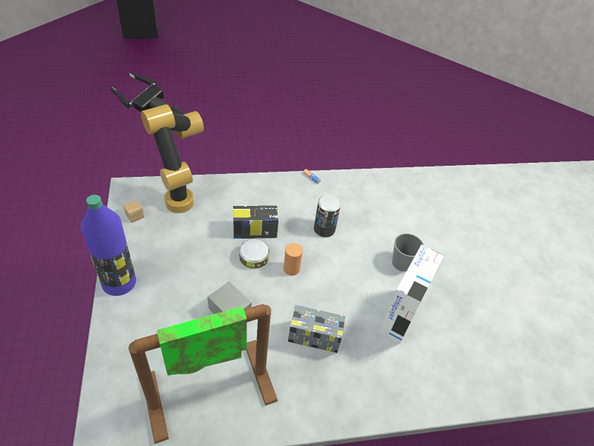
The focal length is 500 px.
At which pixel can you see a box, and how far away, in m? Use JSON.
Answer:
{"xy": [316, 328], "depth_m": 1.187}

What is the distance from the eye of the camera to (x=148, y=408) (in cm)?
109.0

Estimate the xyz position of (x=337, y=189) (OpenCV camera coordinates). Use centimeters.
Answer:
(13.2, -10.8, 162.4)

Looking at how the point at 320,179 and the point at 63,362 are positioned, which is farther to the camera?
the point at 63,362

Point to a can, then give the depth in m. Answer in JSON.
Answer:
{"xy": [254, 253], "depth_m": 1.373}

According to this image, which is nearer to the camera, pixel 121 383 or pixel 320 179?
pixel 121 383

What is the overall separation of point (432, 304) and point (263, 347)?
1.745 ft

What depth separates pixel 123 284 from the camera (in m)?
1.263

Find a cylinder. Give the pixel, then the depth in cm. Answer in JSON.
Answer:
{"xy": [292, 259], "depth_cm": 132.1}

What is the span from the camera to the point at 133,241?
1.408 meters

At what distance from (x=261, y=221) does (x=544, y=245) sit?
0.881 metres

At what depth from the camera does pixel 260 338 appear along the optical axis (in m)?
1.037

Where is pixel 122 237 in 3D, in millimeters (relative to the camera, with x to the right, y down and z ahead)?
(-412, 34, 1168)

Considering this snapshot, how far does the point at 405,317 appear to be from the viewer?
1.187 m

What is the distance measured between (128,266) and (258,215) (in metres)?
0.375

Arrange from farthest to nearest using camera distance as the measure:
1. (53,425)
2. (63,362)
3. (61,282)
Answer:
(61,282) → (63,362) → (53,425)

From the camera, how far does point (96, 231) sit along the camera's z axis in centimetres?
110.9

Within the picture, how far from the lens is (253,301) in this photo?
131.1 cm

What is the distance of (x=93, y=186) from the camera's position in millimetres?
2620

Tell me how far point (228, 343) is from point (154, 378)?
27.1cm
